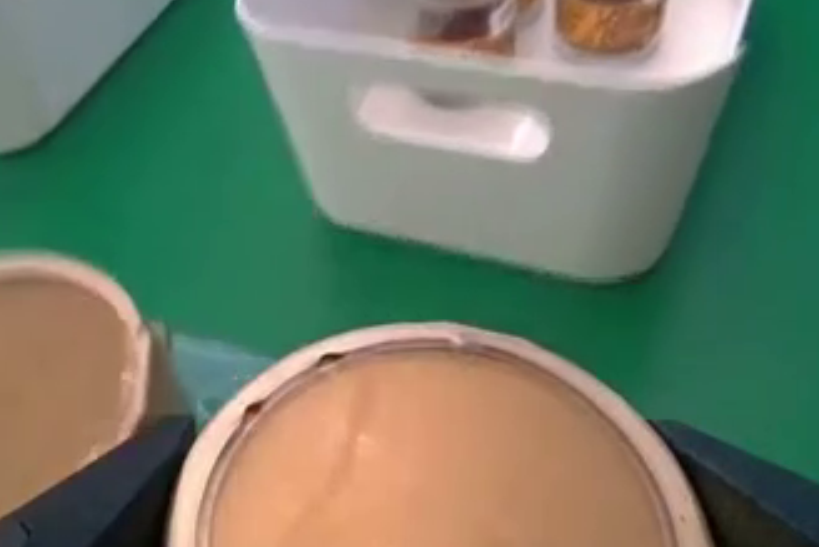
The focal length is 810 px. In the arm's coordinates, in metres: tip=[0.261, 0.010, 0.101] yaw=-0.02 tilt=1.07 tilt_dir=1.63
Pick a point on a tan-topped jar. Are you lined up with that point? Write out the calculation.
Tan-topped jar: at (440, 540)
Where the gripper would land if lowered straight down: (398, 459)
Error right in the image ≈ 0.004 m
Error up in the image ≈ -0.020 m
Image right, in the arm's axes = (cos(yaw), sin(yaw)) = (cos(-0.02), sin(-0.02)) = (1.000, -0.020)
Image up, in the arm's axes = (-sin(yaw), cos(yaw)) = (0.020, 1.000)
Move = error right × image right + error up × image up = 0.004 × (1.000, -0.020) + (-0.020) × (0.020, 1.000) = (0.004, -0.020) m
Goal = tip + move = (0.261, 0.010) + (0.004, -0.020) = (0.265, -0.010) m
Distance to move = √(0.004² + (-0.020)²) = 0.02040 m
Lined up (within 0.02 m)? 0.02040 ≥ 0.02, so no
